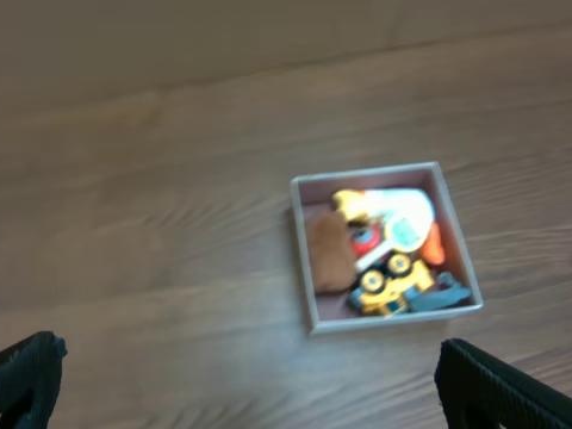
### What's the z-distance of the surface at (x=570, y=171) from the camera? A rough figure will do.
25 in

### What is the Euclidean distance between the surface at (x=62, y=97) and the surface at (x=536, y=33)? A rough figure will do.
34 in

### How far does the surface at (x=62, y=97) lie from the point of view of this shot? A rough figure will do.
26 in

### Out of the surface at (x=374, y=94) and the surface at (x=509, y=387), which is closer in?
The surface at (x=509, y=387)

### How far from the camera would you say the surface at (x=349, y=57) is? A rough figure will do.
28 in

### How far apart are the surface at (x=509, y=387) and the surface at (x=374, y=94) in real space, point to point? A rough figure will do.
26 in

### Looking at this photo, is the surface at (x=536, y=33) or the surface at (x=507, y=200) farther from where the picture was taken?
The surface at (x=536, y=33)

